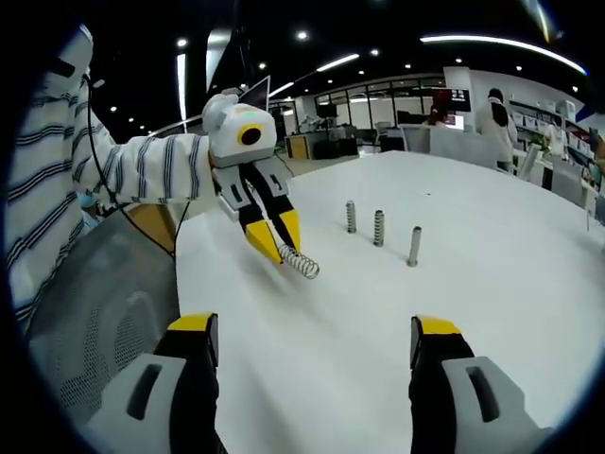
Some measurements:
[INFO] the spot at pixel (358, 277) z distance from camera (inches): 10
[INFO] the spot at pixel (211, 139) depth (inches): 8
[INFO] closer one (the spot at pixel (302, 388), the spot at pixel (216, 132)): spot at pixel (302, 388)
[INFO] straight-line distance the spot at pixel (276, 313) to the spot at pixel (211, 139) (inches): 9
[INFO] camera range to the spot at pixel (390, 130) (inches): 163
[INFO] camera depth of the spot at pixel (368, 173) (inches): 27
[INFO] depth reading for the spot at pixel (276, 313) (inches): 9
